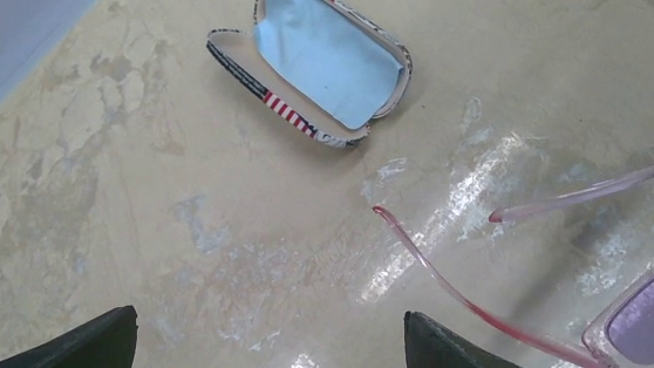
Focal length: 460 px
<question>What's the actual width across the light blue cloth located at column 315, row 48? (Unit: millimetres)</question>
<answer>Roughly 66 mm.</answer>
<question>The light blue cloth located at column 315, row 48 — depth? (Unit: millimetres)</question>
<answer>Roughly 382 mm.</answer>
